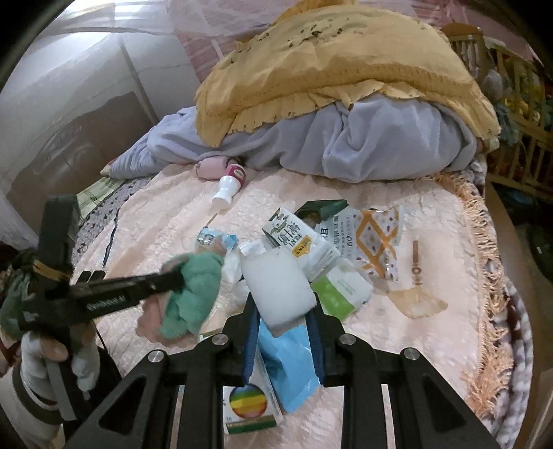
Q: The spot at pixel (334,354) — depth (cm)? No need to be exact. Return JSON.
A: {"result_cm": 7}
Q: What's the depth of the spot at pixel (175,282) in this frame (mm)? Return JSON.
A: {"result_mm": 188}
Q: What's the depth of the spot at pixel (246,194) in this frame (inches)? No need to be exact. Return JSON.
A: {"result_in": 17}
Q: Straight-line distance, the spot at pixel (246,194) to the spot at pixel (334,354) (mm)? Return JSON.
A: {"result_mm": 388}
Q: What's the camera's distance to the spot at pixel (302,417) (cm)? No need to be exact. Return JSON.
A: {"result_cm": 15}
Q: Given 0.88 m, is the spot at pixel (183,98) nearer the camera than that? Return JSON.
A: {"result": false}
